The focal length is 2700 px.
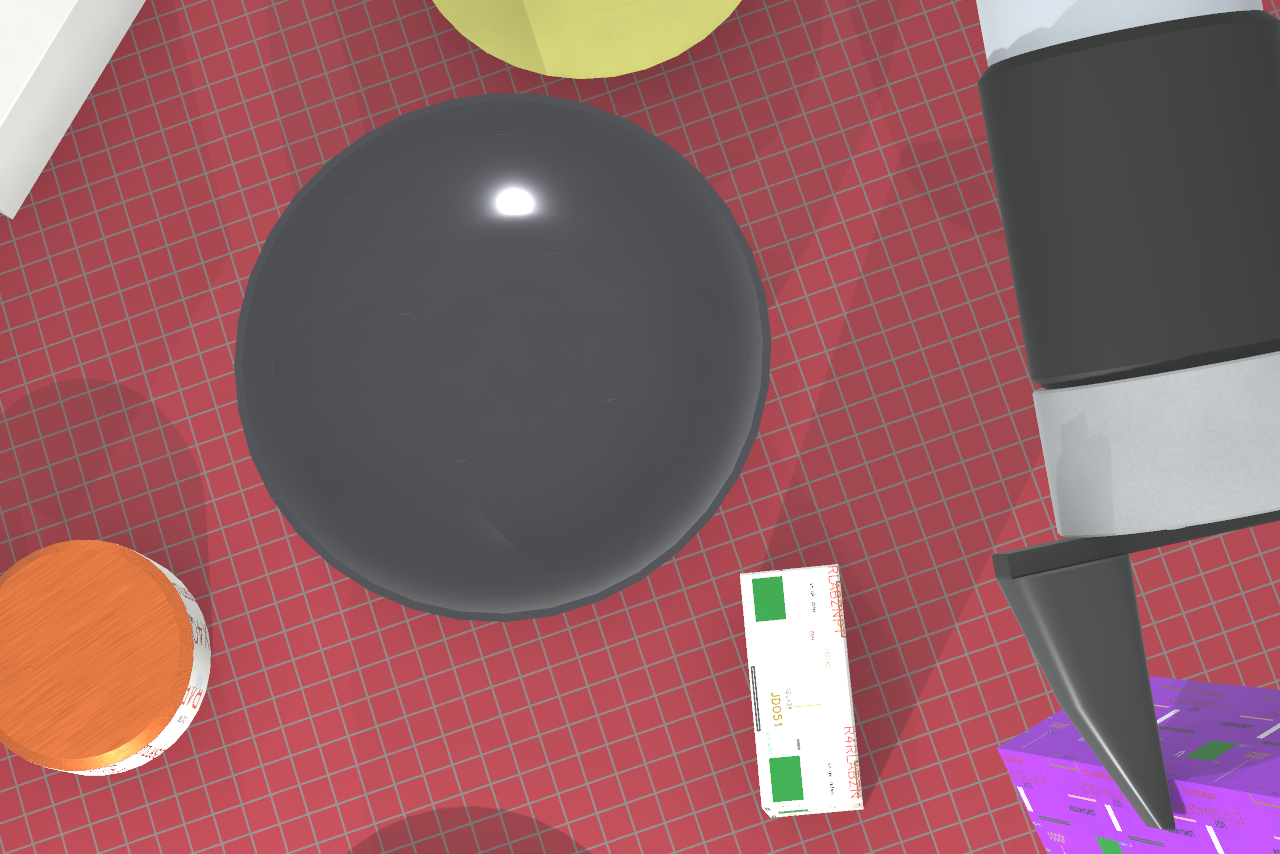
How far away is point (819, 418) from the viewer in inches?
39.84

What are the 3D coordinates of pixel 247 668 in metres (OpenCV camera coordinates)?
(-0.147, 0.091, 1.013)

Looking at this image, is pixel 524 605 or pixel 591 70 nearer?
pixel 524 605

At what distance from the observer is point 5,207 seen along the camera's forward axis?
3.421 feet

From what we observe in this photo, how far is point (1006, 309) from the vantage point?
1.013 metres

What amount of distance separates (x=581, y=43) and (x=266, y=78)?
0.126 metres

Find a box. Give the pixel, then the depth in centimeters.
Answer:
(801, 691), 91.9 centimeters

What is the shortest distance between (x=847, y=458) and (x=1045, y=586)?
1.234 ft

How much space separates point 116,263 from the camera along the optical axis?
1048mm

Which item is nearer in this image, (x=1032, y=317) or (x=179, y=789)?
(x=1032, y=317)

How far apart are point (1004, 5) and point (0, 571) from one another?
20.98 inches

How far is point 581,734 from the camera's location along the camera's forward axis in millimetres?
997

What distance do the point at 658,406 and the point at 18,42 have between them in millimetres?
275

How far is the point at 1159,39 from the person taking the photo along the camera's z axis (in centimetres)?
61.9

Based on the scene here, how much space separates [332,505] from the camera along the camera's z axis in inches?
38.84

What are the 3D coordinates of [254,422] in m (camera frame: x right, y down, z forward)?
(-0.139, -0.002, 0.972)

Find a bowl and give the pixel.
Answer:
[502,357]

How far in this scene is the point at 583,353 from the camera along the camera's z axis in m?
1.020

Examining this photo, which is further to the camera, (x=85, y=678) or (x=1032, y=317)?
(x=85, y=678)
